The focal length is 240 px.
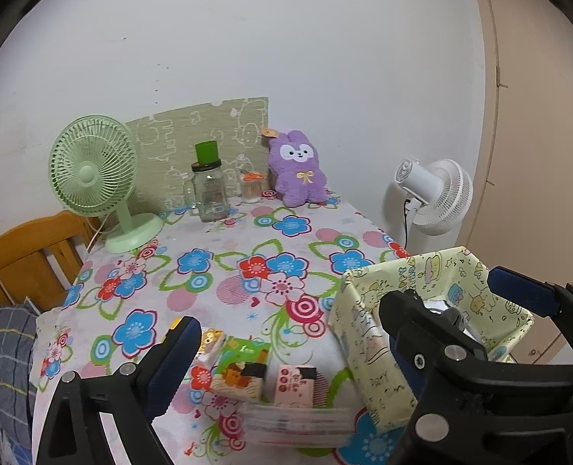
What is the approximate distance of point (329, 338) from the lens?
0.275 m

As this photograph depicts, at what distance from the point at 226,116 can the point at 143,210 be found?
14.11 inches

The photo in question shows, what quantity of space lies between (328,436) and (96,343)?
349 millimetres

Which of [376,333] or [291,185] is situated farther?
[291,185]

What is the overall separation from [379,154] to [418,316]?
32.42 inches

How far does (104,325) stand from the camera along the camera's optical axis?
0.285 meters

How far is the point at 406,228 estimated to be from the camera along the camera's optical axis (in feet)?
2.508

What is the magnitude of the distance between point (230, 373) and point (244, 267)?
0.211m

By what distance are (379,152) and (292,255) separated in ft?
1.879

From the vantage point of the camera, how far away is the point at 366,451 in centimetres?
14.7

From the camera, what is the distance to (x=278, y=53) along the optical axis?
52.7cm

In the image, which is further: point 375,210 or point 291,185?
point 375,210

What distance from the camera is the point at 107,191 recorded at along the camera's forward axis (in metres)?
0.371

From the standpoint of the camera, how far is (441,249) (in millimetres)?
1184

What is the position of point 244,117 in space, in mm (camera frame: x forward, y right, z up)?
(599, -115, 316)

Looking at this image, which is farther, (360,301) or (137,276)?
(137,276)

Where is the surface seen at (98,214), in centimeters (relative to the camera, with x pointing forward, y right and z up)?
(39.7, -40.1, 4.8)

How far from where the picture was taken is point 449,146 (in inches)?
33.42

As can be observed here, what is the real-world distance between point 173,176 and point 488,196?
1.329 meters

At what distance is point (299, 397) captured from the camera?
0.661 ft

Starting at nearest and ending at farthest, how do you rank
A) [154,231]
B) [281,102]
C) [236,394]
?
[236,394] < [154,231] < [281,102]

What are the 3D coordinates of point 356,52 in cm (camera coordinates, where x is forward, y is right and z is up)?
(57.1, 20.8, 56.9)

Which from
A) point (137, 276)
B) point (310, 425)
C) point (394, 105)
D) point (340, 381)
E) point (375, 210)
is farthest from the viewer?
point (375, 210)
